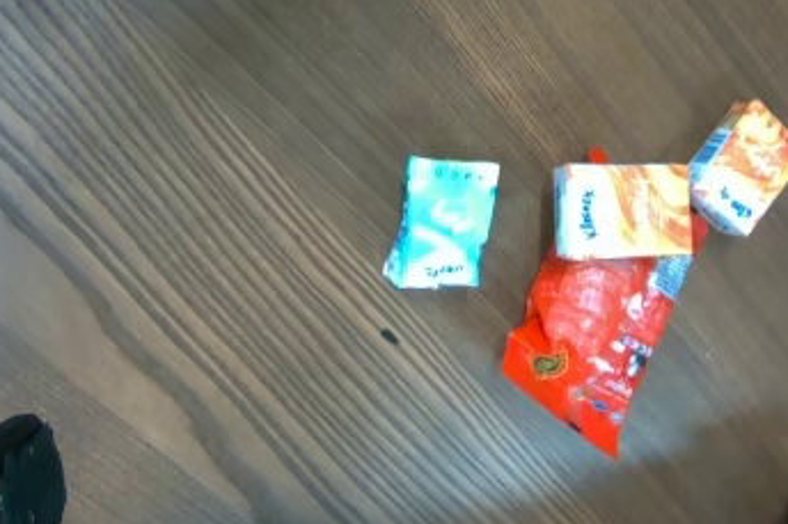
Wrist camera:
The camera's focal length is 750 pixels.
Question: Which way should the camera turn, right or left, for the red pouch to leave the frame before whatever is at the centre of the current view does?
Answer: left

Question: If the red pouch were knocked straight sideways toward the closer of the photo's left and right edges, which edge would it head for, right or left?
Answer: right

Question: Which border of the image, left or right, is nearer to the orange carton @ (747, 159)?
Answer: right

